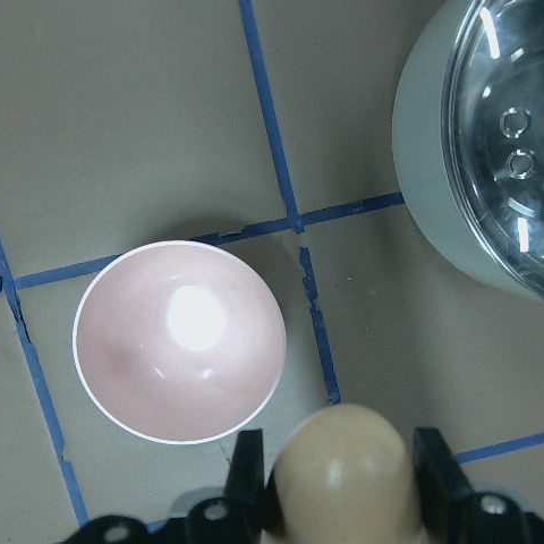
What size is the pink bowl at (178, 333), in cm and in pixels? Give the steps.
True size ≈ 14.8 cm
Edge pixels: (73, 342), (285, 342)
Size in the image = 285 - 73 = 212 px
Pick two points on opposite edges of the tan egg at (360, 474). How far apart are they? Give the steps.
True size ≈ 3.8 cm
Edge pixels: (273, 474), (411, 474)
Size in the image = 411 - 273 = 138 px
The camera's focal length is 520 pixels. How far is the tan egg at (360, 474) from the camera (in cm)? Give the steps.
Depth = focal length · true size / size in the image = 520 · 3.8 / 138 = 14.3 cm
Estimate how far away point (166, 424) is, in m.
0.389
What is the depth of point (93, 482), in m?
0.456
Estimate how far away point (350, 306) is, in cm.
44.0
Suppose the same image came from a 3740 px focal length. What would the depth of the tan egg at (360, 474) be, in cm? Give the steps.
Depth = focal length · true size / size in the image = 3740 · 3.8 / 138 = 103.0 cm
